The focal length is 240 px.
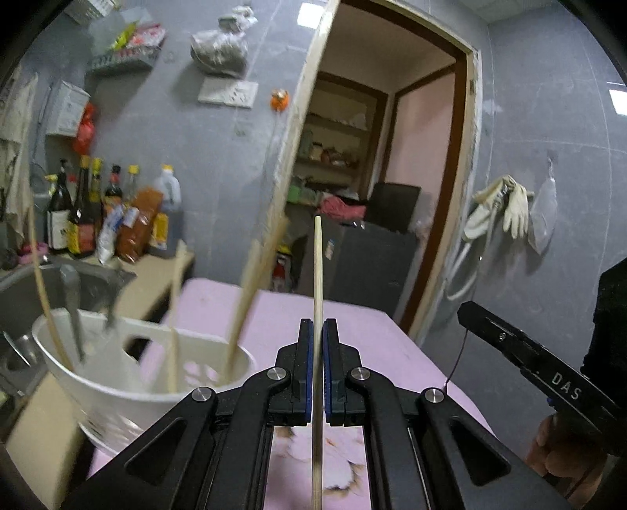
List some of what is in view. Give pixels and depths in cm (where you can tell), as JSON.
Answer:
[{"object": "single pale chopstick", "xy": [317, 274], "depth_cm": 14.4}, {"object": "grey metal utensil", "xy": [72, 297]}, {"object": "pink table", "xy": [376, 329], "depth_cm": 48.7}, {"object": "white holder", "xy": [117, 376]}]

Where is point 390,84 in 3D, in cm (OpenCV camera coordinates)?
(69.8, -166.4, 168.4)

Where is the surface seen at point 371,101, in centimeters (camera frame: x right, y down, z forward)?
(51.8, -150.0, 179.9)

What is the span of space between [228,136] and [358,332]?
0.62 m

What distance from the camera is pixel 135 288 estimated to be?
393 millimetres

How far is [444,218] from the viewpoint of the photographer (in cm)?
92.2

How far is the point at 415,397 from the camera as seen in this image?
68 mm

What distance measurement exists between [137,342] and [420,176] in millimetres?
1563

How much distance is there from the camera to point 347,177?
202.3 centimetres

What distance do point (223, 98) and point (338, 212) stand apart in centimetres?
132.7

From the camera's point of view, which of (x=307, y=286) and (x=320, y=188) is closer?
(x=307, y=286)

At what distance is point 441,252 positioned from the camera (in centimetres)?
92.9

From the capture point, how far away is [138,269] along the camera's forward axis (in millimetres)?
470

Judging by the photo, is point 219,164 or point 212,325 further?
point 219,164

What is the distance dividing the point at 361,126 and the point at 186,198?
5.811 ft

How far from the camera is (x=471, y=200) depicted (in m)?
0.83

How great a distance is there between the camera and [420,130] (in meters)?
1.35

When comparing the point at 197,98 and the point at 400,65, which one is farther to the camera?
the point at 400,65
